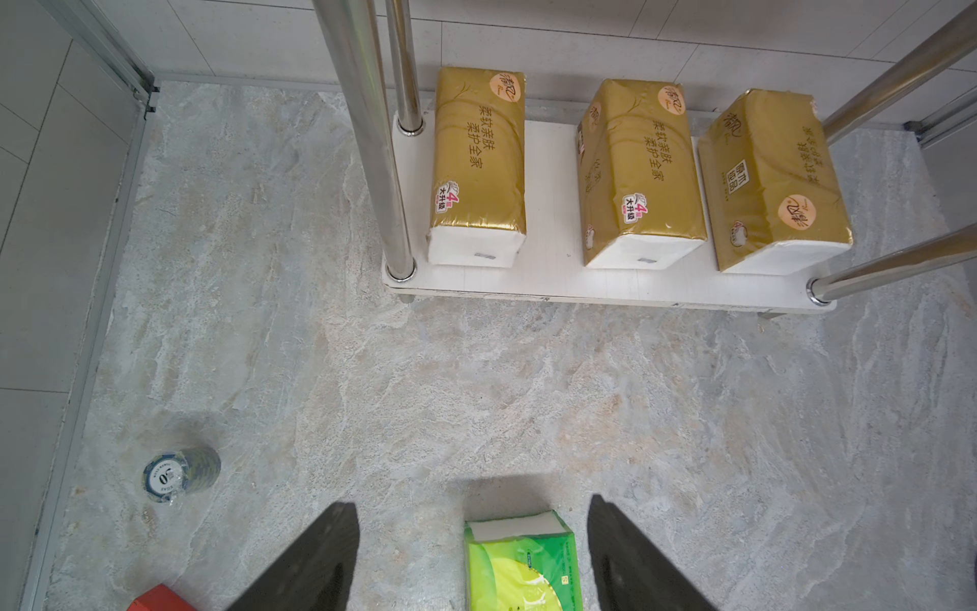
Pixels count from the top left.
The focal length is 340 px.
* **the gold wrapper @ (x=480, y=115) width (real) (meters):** 0.075
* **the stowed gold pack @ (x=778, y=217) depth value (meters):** 0.302
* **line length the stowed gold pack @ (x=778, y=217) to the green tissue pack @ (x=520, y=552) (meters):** 0.353
